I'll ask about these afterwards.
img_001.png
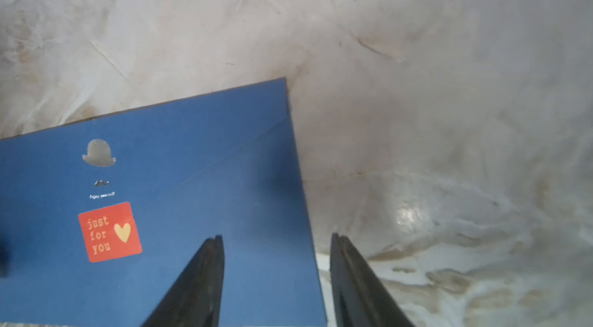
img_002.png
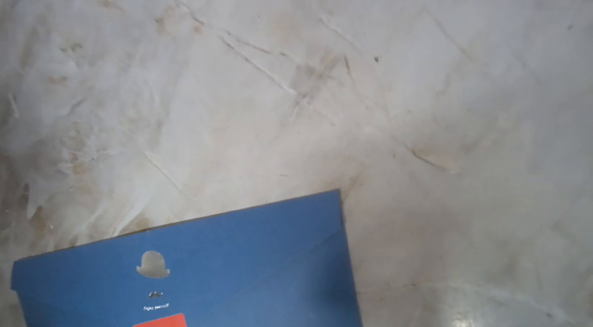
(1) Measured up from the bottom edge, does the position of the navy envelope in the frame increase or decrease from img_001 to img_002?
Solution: Decrease
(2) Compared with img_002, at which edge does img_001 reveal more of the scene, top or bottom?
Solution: Bottom
